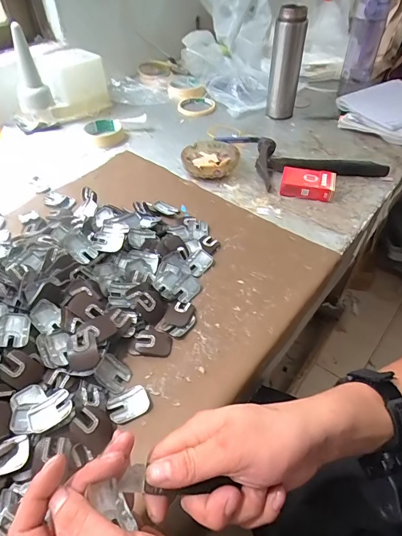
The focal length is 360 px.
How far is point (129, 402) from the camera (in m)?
0.361
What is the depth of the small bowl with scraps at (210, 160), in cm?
67.0
